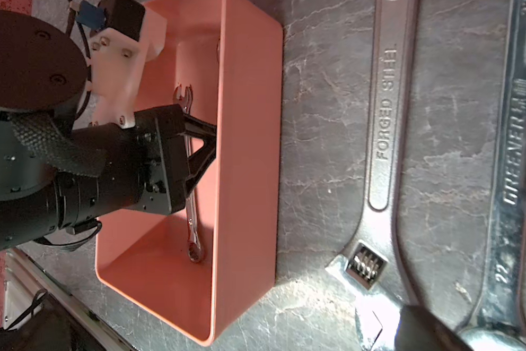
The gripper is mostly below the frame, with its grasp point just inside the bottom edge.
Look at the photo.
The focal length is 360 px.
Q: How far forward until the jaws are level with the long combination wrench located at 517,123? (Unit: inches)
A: About 4.6 in.
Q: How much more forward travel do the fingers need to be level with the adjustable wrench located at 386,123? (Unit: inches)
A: About 6.1 in.
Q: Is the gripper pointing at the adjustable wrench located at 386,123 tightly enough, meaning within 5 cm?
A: No.
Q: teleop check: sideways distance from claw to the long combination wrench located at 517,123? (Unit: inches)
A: Right: 6.3 in.
